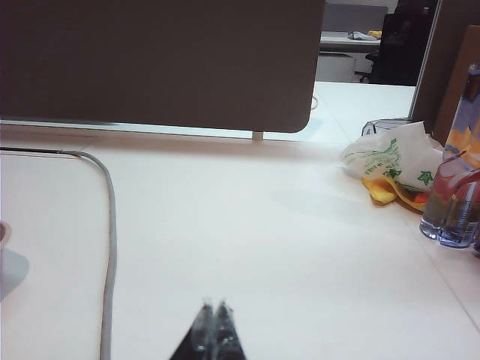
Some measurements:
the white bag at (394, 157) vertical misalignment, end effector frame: down: 5.7 inches
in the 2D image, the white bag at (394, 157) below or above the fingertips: above
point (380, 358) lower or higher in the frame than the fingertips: lower
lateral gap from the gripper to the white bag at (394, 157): right: 8.4 inches
